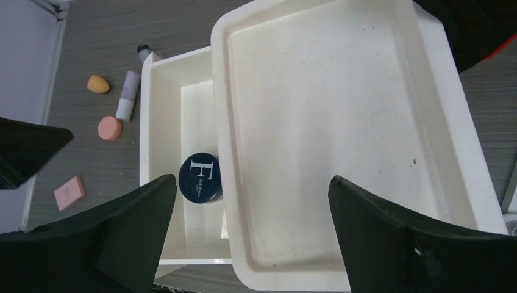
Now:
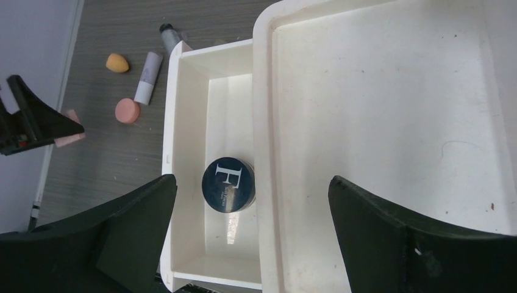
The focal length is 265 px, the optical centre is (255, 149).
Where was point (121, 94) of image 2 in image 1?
[103, 113]
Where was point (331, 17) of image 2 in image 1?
[275, 21]
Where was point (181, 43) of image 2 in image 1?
[152, 54]
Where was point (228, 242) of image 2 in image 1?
[206, 232]
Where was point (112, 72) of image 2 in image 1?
[93, 93]
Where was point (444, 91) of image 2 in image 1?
[369, 72]
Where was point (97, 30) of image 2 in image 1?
[78, 55]
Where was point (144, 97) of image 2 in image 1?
[125, 114]
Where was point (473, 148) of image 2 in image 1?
[395, 116]
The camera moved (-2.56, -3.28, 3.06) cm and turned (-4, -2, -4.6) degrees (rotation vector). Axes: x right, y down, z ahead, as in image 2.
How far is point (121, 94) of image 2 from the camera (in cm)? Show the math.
In image 1: (103, 113)
Lens distortion: small
Without the rotation = (103, 113) rotated by (4, 2, 4.6) degrees = (117, 83)
Disparity in y = 83 − 94 = -11 px
Pixels from centre = 83 − 149 = -66 px
Depth = (focal length × move down − pixels from centre × move ahead) ÷ disparity = (265 × (-3.28) − (-66) × 3.06) ÷ (-11) = (-869.2 − (-201.96)) ÷ (-11) = -667.24 ÷ (-11) = 60.7 cm
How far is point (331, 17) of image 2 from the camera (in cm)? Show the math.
In image 1: (275, 21)
Lens distortion: small
Without the rotation = (275, 21) rotated by (4, 2, 4.6) degrees = (297, -1)
Disparity in x = 297 − 331 = -34 px
Pixels from centre = 297 − 255 = 42 px
Depth = (focal length × move right − pixels from centre × move ahead) ÷ disparity = (265 × (-2.56) − 42 × 3.06) ÷ (-34) = (-678.4 − 128.52) ÷ (-34) = -806.92 ÷ (-34) = 23.7 cm
